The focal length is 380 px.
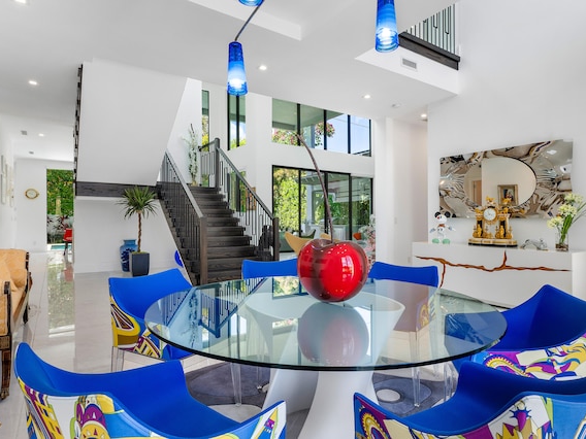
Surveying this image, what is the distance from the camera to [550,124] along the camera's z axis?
4.57 meters

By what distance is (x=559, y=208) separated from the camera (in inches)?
168

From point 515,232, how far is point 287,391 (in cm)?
421

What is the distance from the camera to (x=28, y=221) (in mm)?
12397

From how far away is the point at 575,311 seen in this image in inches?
65.6

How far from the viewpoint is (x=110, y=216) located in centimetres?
843

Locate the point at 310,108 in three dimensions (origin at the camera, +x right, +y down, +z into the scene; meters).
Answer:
(0.49, -3.14, 10.75)

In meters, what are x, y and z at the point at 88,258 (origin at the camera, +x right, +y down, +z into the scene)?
(-4.30, 0.81, 8.16)

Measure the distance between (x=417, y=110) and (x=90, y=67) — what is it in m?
4.84

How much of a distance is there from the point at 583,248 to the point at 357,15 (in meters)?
3.62

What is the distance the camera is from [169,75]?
17.3ft

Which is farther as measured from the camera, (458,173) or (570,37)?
(458,173)

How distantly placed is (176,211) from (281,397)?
5169 millimetres

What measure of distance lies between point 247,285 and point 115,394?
1.17m

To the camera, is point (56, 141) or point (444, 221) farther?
point (56, 141)

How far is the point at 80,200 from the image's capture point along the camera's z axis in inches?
324

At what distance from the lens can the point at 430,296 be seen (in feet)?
6.83

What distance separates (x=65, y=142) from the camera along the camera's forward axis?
10.0 meters

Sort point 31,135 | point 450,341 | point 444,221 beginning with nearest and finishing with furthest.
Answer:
1. point 450,341
2. point 444,221
3. point 31,135

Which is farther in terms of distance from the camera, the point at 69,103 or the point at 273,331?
the point at 69,103

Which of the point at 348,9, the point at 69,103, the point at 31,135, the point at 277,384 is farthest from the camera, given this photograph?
the point at 31,135

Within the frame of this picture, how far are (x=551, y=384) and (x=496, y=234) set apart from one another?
4.35 meters

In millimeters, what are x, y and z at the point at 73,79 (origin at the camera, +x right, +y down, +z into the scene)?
(-3085, -1971, 5483)
